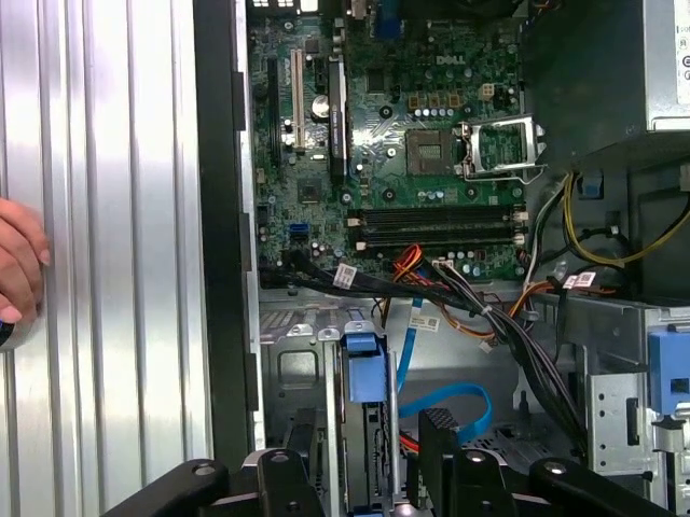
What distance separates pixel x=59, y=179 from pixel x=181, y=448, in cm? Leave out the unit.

27.7

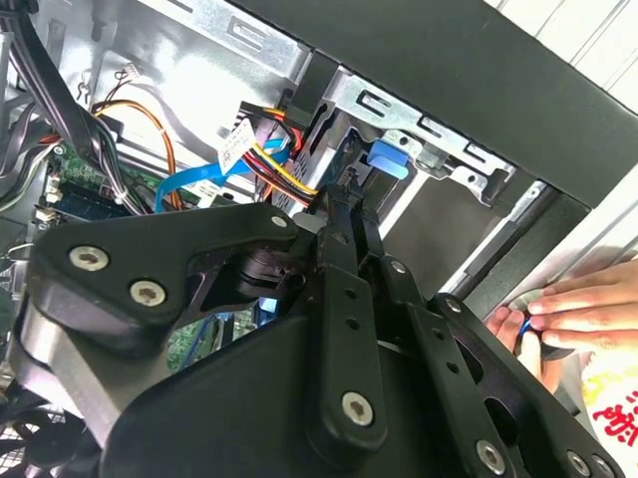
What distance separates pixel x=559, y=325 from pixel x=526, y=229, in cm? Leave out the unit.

28.1

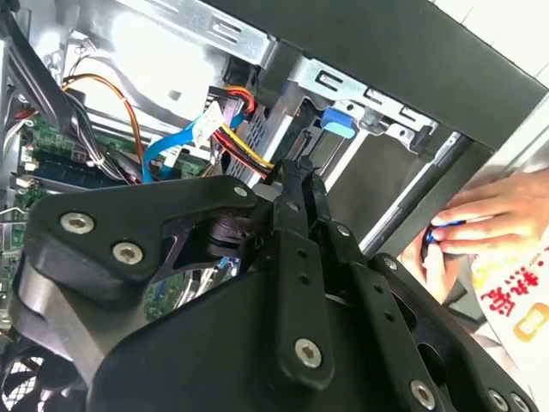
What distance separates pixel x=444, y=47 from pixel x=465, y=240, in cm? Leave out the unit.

34.9

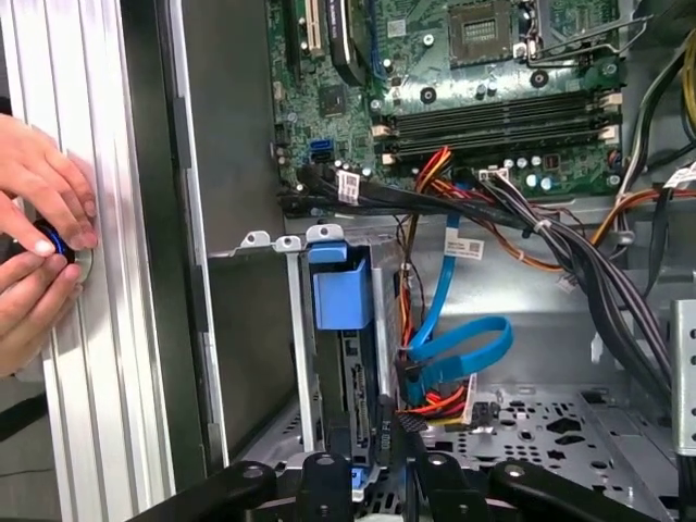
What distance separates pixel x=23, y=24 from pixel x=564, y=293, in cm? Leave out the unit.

55.3

